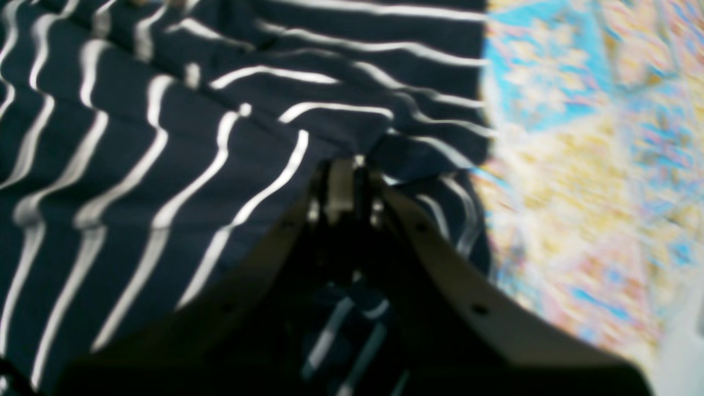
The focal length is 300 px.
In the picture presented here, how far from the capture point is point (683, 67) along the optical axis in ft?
0.752

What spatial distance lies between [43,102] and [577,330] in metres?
0.352

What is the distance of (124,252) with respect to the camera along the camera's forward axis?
5.47 inches

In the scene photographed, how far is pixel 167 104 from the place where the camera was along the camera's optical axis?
14.3 centimetres

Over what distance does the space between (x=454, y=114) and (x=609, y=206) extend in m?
0.139

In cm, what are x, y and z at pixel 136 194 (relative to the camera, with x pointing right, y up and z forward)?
(-10.2, 0.2, 14.0)

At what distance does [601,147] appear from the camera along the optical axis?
0.709 ft

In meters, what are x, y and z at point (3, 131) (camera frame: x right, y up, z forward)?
(-0.174, 0.033, 0.146)

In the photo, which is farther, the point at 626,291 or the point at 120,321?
the point at 626,291

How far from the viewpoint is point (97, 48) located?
0.152 m

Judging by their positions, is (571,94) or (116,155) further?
(571,94)

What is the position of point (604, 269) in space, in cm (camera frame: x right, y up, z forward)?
(18.2, -5.1, 21.7)

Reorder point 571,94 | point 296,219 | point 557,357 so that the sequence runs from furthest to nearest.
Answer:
point 571,94, point 296,219, point 557,357

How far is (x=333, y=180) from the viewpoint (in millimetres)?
101

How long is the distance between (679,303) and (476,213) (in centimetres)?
20.4

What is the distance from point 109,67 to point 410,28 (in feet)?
0.545

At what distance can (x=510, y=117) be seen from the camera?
0.201 metres

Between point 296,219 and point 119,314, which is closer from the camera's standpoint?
point 296,219

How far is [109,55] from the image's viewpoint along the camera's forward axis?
153 millimetres

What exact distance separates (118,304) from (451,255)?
15.2 cm

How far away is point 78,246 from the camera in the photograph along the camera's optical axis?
0.135 metres

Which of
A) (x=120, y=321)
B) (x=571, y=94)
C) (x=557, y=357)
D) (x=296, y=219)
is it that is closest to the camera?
(x=557, y=357)

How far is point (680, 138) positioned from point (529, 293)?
178 mm
